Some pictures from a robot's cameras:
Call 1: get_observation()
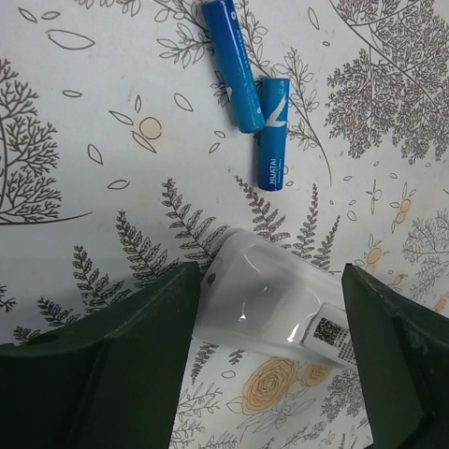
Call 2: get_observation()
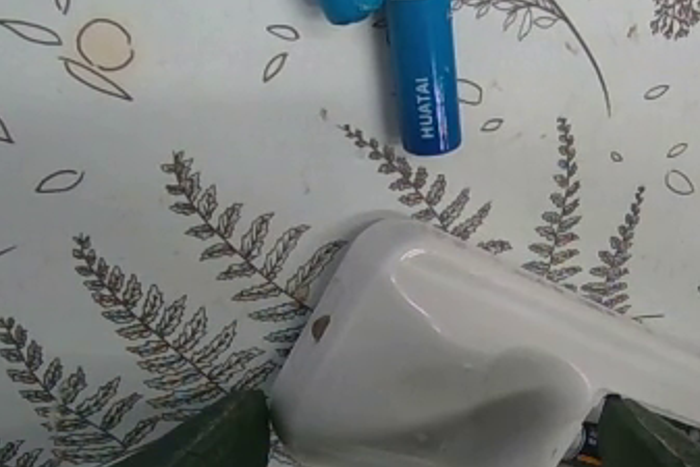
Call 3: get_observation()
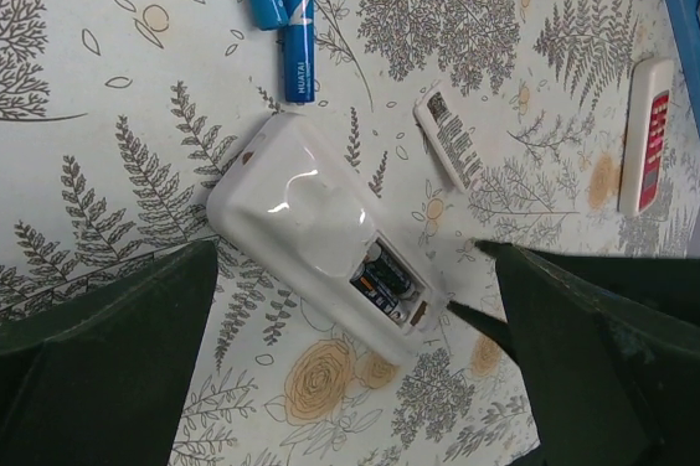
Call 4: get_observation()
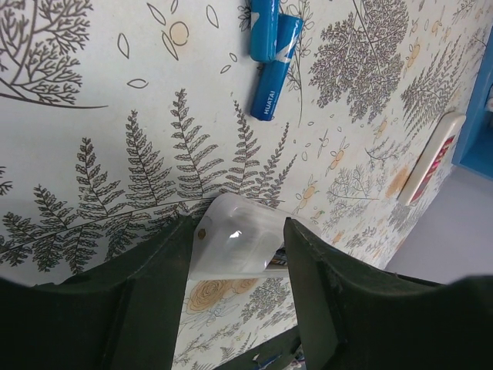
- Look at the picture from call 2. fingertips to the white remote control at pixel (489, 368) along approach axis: 0.9cm
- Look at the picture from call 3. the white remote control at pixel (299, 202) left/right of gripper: left
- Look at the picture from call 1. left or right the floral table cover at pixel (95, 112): left
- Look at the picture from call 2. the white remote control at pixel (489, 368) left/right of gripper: right
